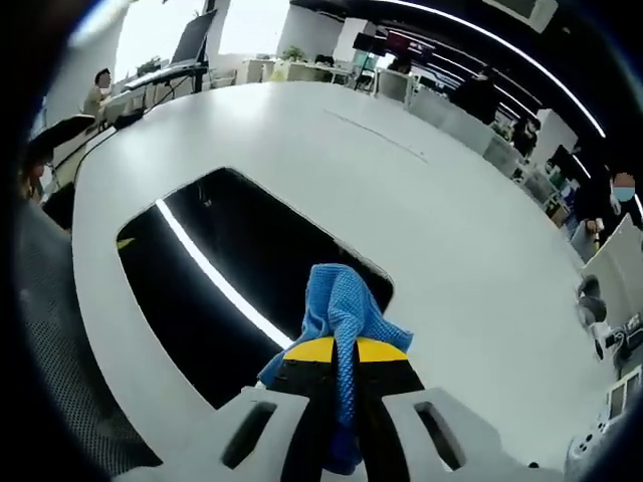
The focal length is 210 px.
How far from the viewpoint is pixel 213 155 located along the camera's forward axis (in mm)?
232

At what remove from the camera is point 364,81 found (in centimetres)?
344.3

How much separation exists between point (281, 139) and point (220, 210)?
186 mm

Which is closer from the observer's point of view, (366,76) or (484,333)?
(484,333)

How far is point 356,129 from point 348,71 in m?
3.89

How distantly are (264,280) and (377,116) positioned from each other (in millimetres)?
620

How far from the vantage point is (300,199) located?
0.692 feet

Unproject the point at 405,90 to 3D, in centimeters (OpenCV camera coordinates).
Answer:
(63.1, -138.9, 147.3)

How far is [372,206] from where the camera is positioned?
0.766 feet

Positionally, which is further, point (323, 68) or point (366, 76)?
point (366, 76)

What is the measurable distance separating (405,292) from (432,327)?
0.04m

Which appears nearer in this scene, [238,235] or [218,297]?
[218,297]

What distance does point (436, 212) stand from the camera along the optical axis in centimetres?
26.6

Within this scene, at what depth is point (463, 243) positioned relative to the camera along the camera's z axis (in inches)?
9.36

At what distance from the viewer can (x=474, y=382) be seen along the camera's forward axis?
0.12 m

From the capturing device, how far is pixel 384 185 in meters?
0.27

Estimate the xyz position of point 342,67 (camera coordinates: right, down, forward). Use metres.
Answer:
(0.137, -3.631, 3.239)

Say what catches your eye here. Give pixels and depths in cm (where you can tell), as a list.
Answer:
- white table (422, 201): 27.4 cm
- blue cloth (336, 306): 12.2 cm
- mirror (221, 276)
